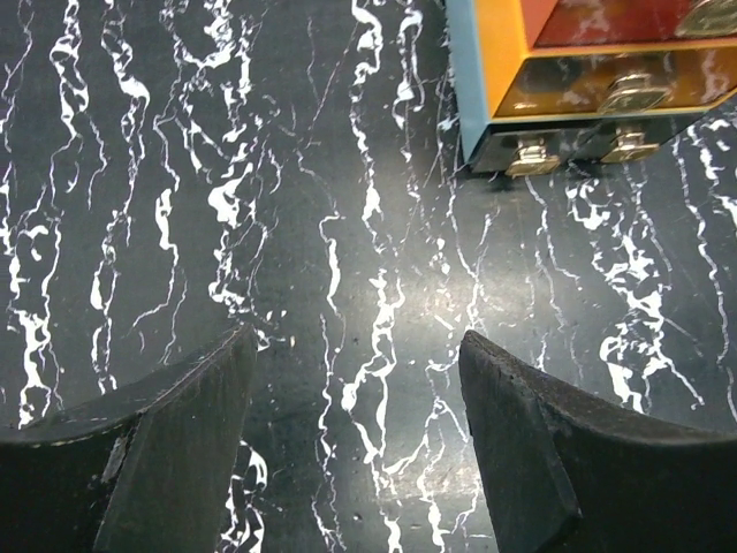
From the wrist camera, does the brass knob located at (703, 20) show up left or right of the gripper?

Right, judging by the image.

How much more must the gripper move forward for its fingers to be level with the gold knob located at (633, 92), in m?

0.178 m.

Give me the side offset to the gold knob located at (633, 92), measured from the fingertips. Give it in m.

For the gold knob located at (633, 92): 0.165 m to the right.

